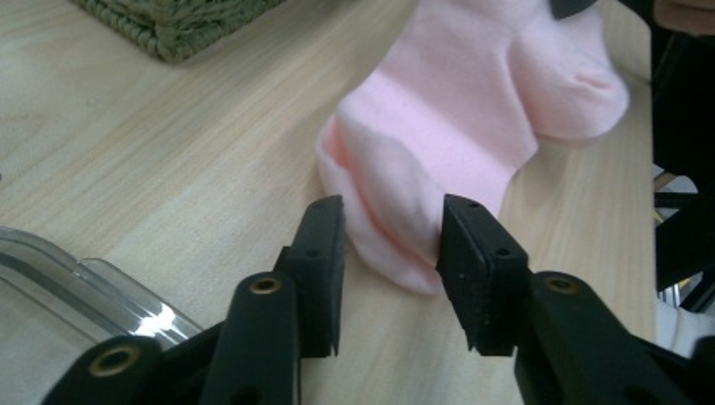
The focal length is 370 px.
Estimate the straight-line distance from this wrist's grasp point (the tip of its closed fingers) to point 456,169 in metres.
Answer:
0.044

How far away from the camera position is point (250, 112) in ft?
0.468

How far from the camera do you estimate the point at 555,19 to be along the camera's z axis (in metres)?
0.146

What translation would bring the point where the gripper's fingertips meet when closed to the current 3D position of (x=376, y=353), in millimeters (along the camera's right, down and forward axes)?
(-4, 40, 0)

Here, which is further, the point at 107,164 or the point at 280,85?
the point at 280,85

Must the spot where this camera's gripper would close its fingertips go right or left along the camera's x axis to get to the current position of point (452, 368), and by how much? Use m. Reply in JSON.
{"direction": "right", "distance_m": 0.021}

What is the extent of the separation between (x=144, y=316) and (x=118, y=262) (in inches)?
0.73

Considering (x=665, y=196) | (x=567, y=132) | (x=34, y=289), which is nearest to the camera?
(x=34, y=289)

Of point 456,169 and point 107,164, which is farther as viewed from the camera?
point 456,169

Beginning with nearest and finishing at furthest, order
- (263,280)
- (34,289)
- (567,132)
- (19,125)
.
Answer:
(263,280)
(34,289)
(19,125)
(567,132)

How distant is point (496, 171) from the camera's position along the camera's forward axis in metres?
0.148

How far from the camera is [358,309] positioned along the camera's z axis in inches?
4.67

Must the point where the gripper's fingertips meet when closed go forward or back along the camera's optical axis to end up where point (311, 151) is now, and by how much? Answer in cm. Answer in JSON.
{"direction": "forward", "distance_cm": 3.0}

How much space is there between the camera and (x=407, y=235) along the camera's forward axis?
98mm

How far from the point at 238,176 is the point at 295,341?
0.084 metres

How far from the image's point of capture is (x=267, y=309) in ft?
0.203

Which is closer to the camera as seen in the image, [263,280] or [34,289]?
[263,280]

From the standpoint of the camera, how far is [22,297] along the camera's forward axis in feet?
0.292

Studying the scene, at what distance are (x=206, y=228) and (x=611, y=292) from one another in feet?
0.557

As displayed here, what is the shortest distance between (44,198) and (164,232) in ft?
0.109

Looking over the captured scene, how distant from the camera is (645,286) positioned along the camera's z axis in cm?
17.1

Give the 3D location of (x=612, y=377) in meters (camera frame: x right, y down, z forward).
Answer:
(0.034, 0.024, 0.049)

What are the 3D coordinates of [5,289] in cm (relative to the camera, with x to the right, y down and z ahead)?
(-8.6, 2.1, 8.9)

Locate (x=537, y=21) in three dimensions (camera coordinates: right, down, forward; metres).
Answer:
(0.069, -0.070, 0.141)

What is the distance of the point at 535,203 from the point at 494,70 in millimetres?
68

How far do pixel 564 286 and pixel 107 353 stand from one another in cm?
7.8

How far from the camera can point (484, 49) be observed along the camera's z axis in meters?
0.142
